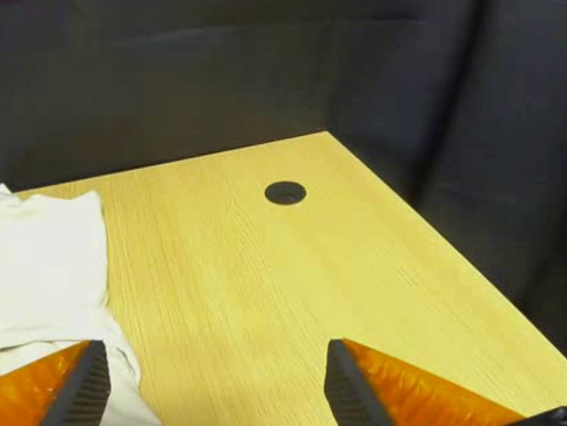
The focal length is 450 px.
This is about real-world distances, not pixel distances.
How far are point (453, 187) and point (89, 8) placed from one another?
608 mm

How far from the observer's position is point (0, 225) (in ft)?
1.551

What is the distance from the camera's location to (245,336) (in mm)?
393

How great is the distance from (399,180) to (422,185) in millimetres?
43

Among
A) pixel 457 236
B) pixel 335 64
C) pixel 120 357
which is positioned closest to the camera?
pixel 120 357

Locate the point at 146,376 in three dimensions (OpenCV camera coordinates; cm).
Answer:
(-11.4, 16.9, 35.0)

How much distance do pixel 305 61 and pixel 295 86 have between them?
45 millimetres

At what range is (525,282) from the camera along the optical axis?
690 millimetres

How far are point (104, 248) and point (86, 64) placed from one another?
250 millimetres

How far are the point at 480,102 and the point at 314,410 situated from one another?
1.737 feet

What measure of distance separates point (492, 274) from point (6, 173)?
81.0 cm

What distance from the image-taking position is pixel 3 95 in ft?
1.404

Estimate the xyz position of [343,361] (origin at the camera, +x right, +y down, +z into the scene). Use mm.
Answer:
(22, 56, 138)

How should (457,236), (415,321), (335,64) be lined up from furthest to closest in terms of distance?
(457,236) > (335,64) > (415,321)

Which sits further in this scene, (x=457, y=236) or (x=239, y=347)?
(x=457, y=236)

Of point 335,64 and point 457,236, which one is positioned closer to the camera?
point 335,64

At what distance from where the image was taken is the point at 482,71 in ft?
1.909

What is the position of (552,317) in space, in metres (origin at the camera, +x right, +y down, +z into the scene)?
(0.500, 0.230, 0.666)

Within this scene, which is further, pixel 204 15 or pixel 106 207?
pixel 106 207

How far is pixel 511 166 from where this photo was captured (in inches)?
24.02

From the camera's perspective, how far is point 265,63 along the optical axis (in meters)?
0.563

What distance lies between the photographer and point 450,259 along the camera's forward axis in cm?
47.6

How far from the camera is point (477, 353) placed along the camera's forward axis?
371mm
